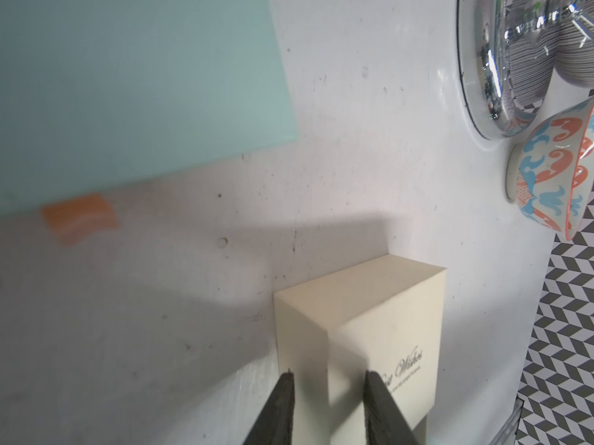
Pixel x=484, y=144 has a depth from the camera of 21.1 cm.
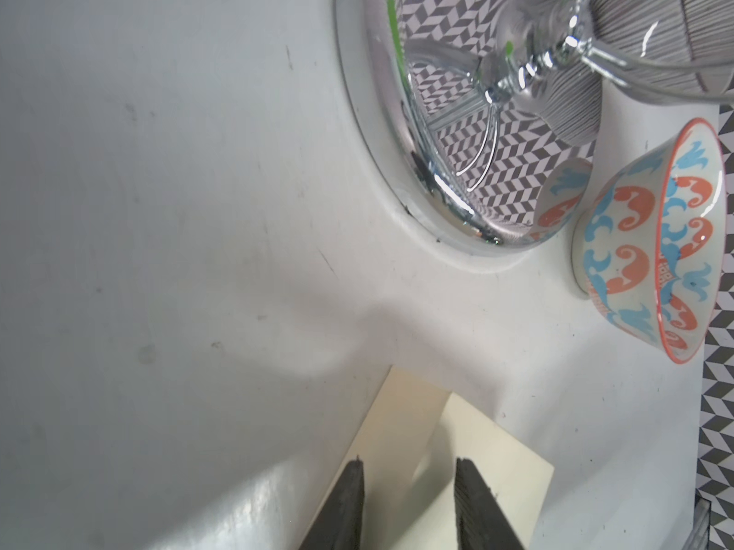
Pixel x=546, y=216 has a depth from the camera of 14.1 cm.
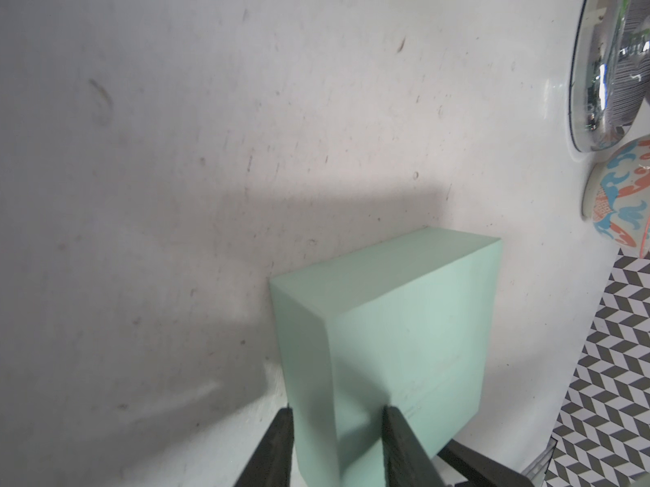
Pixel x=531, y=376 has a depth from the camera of 36.1 cm.
